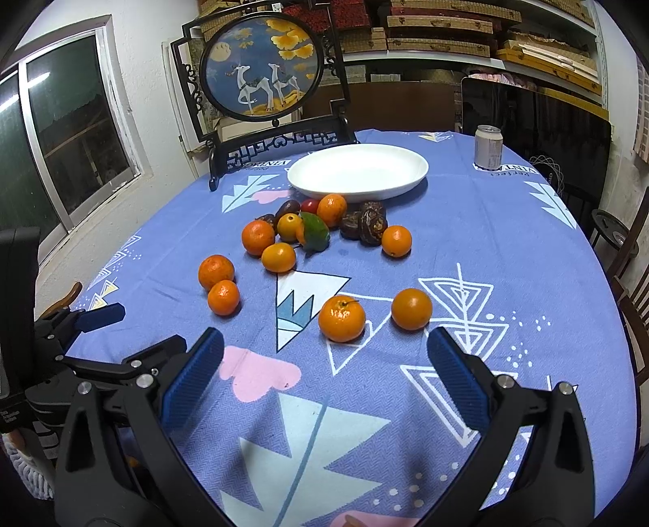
How far is the drink can @ (x=489, y=147) beyond the stem @ (x=344, y=303) as seen from the camera? A rough figure will do.
Answer:
19 centimeters
What depth would a depth sensor at the camera report for point (x=218, y=264)? A rough figure will do.
Answer:
27 centimeters
Measured from the camera, is the black stand @ (x=260, y=69) farther than point (x=413, y=231)?
Answer:
yes
I want to know how far point (x=533, y=231) is from the camera. A rough figure will do.
Answer:
26 centimeters
What depth does the camera see point (x=215, y=273) at? A rough figure will do.
Answer:
26 centimeters
please estimate depth for point (x=525, y=342)
A rough figure will do.
Answer:
16 centimeters
Estimate the real-world distance between the black stand @ (x=260, y=69) and the drink can @ (x=489, y=147). A rough figure will do.
Answer:
55 centimeters
